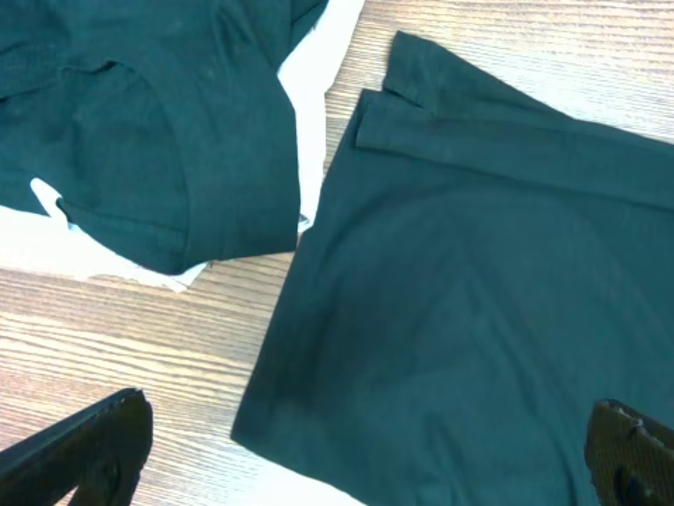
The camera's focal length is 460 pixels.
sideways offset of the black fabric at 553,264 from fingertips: 15 cm right
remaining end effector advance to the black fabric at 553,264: 26 cm
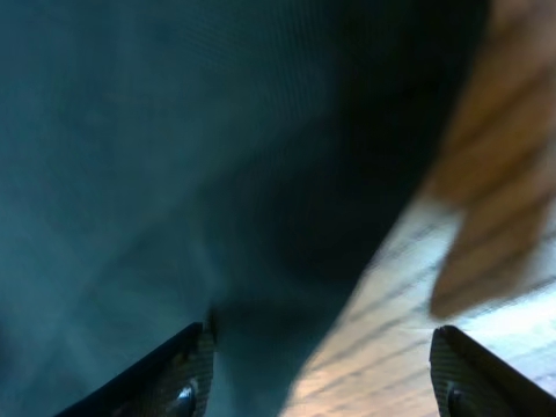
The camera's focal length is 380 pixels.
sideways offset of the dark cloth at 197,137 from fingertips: 3 cm left
